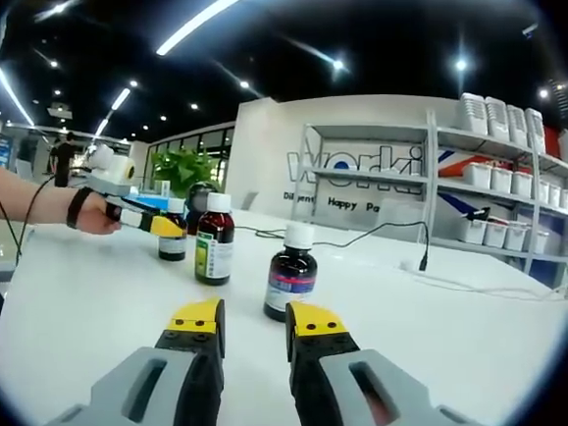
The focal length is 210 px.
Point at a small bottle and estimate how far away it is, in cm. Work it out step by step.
Position in the image: (294, 267)
Edge pixels: (269, 269), (315, 276)
Size in the image = sqrt((315 - 269)**2 + (276 - 269)**2) = 47 px
Physical size ~ 4.5 cm
Depth = focal length * physical size / size in the image = 210 * 4.5 / 47 = 20.1 cm
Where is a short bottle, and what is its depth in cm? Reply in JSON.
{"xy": [172, 247], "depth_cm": 30.3}
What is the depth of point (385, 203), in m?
1.627
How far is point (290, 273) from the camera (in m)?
0.184
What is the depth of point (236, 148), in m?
3.684
